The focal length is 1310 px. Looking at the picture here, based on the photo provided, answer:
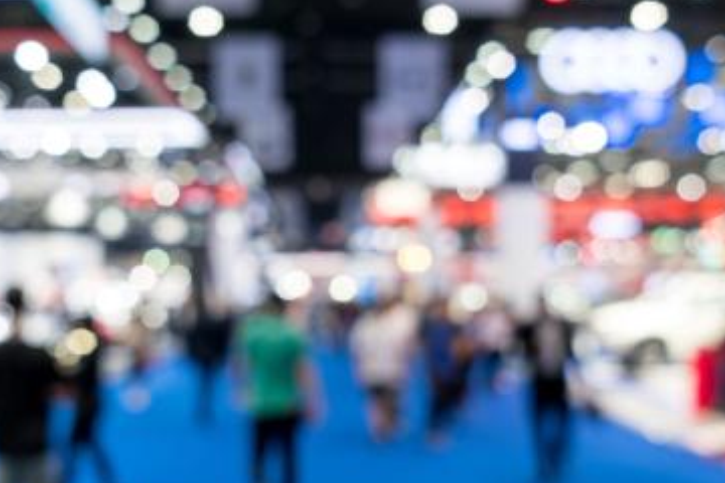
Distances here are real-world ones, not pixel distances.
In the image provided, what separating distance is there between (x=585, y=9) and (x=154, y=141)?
950cm

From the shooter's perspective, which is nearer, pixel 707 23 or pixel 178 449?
pixel 178 449

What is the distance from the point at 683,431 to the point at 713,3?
14.9 meters

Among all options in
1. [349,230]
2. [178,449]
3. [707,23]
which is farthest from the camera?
[349,230]

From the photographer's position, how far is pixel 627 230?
148ft

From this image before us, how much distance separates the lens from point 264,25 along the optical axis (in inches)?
1103

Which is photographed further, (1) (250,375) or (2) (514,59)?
(2) (514,59)

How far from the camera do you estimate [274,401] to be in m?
8.40

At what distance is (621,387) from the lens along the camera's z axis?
71.0 ft

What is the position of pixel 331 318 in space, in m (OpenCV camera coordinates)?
(-1.08, 2.67, 45.03)

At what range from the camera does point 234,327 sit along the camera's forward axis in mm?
22132

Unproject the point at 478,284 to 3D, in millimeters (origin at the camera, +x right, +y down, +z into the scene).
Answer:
(2858, 1079, 32620)

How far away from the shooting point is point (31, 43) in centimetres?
2370

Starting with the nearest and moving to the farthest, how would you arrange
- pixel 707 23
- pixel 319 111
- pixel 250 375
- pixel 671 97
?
pixel 250 375 < pixel 671 97 < pixel 707 23 < pixel 319 111

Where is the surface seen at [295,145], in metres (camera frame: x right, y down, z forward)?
(-1.92, -2.70, 37.18)

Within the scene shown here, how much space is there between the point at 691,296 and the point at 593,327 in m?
2.07

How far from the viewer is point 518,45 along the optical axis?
21.3m

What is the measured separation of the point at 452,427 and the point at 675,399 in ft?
17.0

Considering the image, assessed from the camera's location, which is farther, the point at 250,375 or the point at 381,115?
the point at 381,115

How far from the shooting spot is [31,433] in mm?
6310

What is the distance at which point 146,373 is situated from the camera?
26.7 metres

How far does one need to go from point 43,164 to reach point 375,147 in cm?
1537

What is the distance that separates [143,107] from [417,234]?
31.8ft
